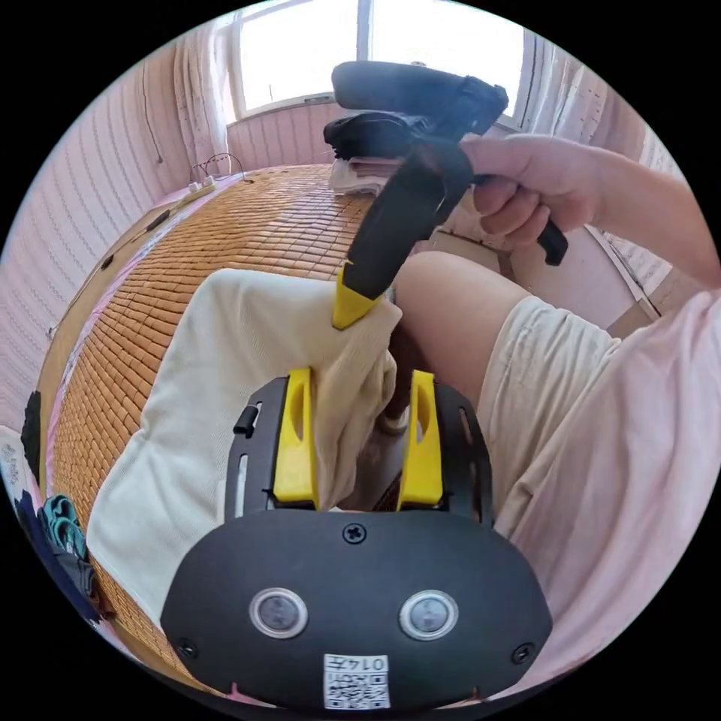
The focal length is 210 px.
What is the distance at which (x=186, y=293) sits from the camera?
371mm

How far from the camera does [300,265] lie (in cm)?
38.7

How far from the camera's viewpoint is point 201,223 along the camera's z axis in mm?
539

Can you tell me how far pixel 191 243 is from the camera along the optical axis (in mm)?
478

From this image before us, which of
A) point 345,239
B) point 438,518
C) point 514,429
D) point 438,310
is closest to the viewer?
point 438,518

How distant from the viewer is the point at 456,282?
25.6cm

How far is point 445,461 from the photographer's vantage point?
0.232 feet

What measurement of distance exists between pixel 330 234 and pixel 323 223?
2.69 inches

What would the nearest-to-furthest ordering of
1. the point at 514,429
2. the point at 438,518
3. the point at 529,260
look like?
the point at 438,518 < the point at 514,429 < the point at 529,260

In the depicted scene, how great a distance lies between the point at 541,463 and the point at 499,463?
0.171 ft

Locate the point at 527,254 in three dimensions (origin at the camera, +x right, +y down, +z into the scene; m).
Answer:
(1.198, -0.826, 1.123)

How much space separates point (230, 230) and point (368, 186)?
43.5 centimetres

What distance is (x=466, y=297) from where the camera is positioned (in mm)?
239

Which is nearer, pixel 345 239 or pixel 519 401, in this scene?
pixel 519 401

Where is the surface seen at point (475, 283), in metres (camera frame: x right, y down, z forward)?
(0.146, -0.111, 0.241)

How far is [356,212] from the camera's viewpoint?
493 mm

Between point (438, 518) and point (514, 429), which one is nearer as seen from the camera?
point (438, 518)

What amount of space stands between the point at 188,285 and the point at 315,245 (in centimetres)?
32.6

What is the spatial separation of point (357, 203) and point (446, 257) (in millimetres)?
419

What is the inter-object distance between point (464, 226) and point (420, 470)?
77.06 inches

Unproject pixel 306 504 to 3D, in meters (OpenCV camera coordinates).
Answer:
(-0.019, 0.045, 0.060)

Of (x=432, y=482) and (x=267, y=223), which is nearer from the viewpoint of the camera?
(x=432, y=482)

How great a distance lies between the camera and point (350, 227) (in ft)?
1.502
